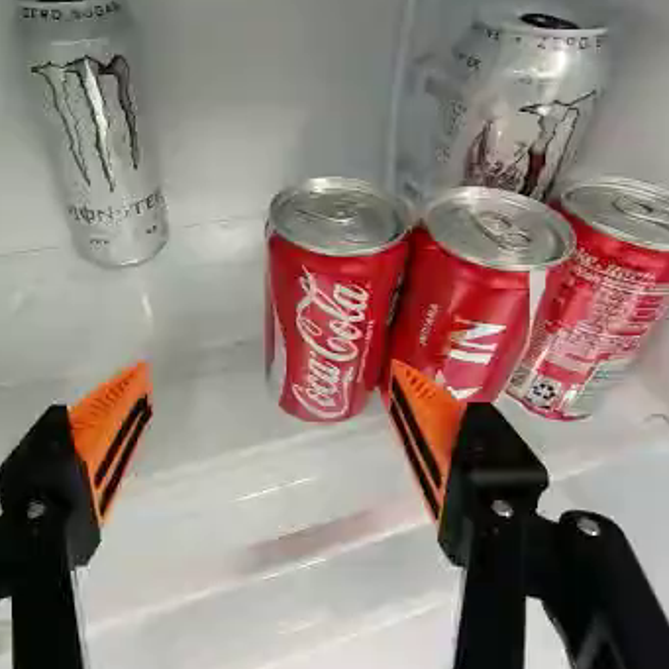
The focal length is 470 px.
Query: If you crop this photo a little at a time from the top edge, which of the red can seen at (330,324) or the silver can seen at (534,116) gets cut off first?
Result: The silver can.
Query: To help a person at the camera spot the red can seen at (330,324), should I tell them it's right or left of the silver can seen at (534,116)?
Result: Left.
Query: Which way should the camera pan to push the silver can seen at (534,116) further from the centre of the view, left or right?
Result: Left.
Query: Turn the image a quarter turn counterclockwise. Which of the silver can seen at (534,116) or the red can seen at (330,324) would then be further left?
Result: The silver can.
